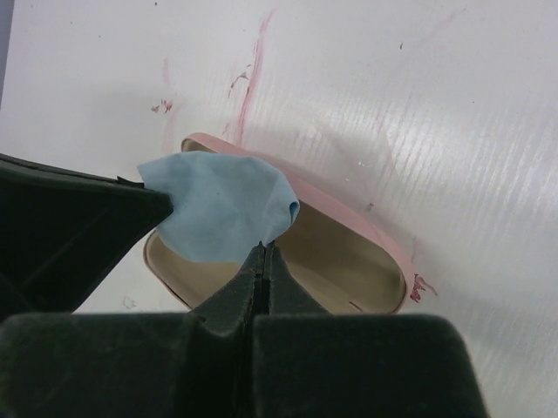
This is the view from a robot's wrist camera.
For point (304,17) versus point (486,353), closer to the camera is point (486,353).
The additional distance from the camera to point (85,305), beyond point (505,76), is 18.3 centimeters.
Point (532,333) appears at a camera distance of 15.7 centimeters.
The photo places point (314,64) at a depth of 21.2 centimeters.
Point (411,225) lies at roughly 18.4 centimeters from the camera.
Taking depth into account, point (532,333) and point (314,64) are 18.5 centimeters apart.
